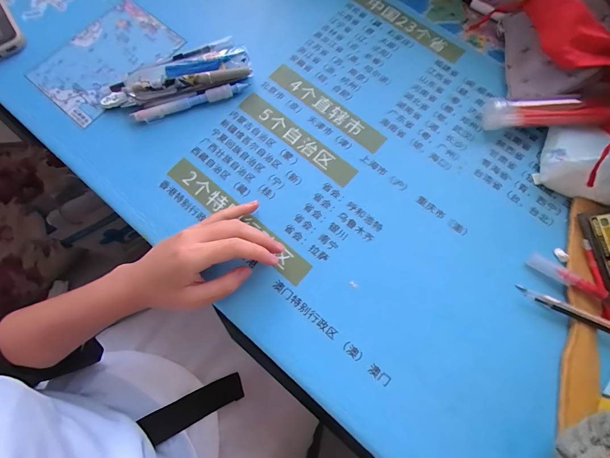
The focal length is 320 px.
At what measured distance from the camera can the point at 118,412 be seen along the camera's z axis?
0.342m

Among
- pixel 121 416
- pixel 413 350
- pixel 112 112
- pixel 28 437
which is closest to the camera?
pixel 28 437

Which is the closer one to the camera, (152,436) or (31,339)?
(31,339)

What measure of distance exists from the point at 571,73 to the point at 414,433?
38.9 cm

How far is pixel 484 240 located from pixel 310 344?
0.206 m

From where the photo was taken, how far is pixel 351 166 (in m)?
0.352

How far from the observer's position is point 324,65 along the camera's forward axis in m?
0.388

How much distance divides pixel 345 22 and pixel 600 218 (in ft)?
1.179

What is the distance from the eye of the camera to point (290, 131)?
0.363 m

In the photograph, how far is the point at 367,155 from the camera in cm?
35.6

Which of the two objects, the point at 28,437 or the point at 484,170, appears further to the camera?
the point at 484,170

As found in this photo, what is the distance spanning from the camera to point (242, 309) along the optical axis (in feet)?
1.024

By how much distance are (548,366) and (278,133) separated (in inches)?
13.80

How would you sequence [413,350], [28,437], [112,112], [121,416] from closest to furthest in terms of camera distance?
[28,437] < [413,350] < [121,416] < [112,112]

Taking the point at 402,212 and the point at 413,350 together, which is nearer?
the point at 413,350

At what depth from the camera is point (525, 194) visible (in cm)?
34.2

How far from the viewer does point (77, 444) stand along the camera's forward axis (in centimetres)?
27.2

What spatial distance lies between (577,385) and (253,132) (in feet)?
1.302

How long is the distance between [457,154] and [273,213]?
214 millimetres

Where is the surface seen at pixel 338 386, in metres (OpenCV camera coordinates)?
(0.031, 0.145, 0.293)

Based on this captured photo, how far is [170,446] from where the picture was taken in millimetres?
346

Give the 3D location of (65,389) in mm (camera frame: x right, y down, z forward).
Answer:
(-269, 180, 359)

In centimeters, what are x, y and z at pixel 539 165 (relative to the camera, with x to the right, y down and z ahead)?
(25.6, -6.9, 34.8)
